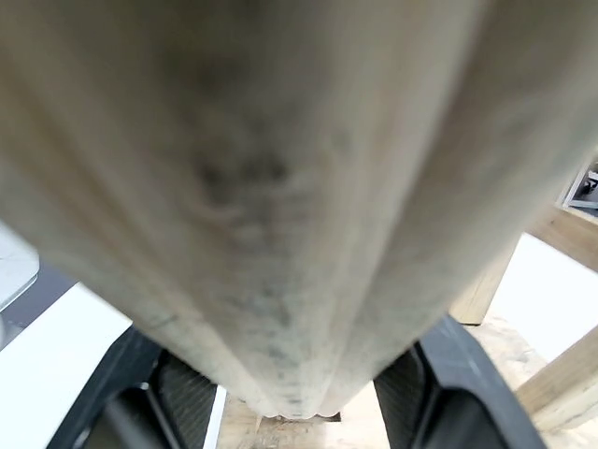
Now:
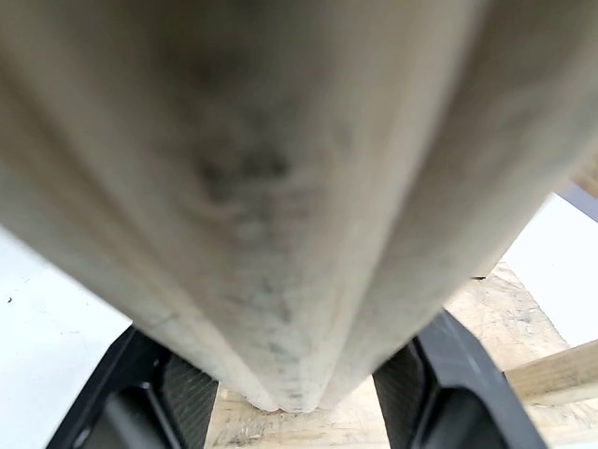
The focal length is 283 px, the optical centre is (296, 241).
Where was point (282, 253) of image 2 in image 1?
moved
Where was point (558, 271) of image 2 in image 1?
out of view
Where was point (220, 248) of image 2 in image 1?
moved
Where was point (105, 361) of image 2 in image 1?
on the gripper
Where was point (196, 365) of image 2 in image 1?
on the gripper
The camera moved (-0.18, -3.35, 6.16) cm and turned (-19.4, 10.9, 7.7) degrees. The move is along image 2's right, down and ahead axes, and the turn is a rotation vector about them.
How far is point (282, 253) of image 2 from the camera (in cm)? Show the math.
Same point in image 1: it moved, so can't triangulate
Depth by eye ≈ 4.5 cm
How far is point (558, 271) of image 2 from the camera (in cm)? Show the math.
Same point in image 1: out of view, so can't triangulate
Depth by eye ≈ 24.8 cm
